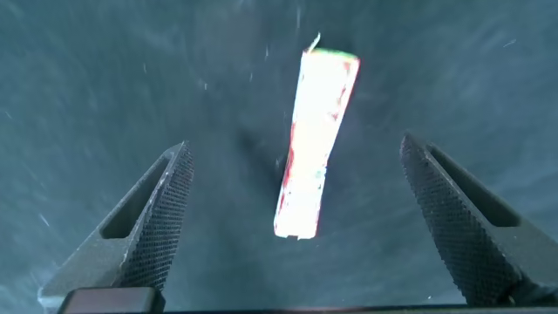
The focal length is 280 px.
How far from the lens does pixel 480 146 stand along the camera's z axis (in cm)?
19.5

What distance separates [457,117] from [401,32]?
0.07 m

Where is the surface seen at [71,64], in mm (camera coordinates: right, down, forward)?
(-110, -50, 151)

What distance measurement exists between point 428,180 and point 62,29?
0.607 feet

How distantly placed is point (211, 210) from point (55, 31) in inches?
5.41

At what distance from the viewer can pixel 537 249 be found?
0.07m

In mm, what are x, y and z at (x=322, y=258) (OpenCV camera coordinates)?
(40, 84, 231)

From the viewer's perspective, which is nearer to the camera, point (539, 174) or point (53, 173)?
point (53, 173)

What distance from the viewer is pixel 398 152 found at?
7.53 inches

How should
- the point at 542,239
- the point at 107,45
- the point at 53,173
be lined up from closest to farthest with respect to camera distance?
the point at 542,239 < the point at 107,45 < the point at 53,173

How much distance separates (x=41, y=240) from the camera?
0.674 feet

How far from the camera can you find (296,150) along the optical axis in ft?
0.56

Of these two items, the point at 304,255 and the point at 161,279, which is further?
the point at 304,255

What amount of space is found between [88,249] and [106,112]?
4.67 inches

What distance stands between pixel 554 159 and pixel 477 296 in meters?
0.20

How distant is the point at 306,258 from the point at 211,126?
0.436 feet

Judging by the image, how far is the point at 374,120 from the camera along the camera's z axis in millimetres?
179

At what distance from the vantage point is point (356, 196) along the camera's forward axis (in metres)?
0.20

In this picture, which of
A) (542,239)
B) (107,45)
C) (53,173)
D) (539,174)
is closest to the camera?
(542,239)

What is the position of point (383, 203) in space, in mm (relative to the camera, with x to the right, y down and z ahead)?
(82, 36, 210)

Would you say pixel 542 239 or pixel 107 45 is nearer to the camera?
pixel 542 239

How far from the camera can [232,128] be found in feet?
0.58

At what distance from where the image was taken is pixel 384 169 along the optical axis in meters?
0.20
